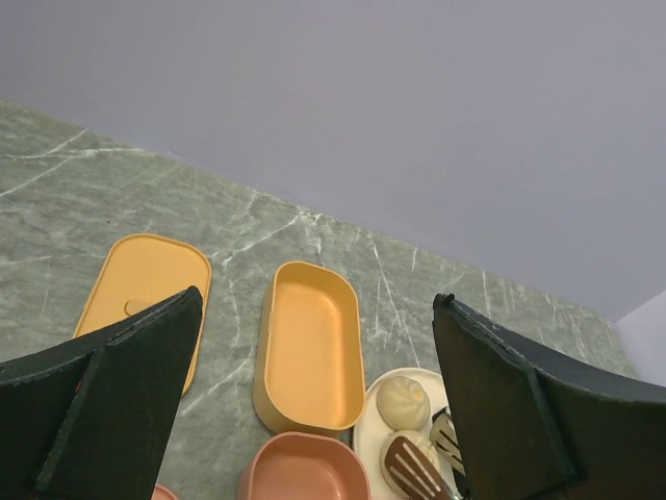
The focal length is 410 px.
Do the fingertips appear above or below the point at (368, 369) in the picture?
Above.

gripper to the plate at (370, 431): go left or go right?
Right.

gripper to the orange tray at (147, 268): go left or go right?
Left.

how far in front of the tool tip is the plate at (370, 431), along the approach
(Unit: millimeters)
40 mm.

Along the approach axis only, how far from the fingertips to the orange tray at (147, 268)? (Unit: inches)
6.7 in.

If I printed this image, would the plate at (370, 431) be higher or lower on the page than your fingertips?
Lower.

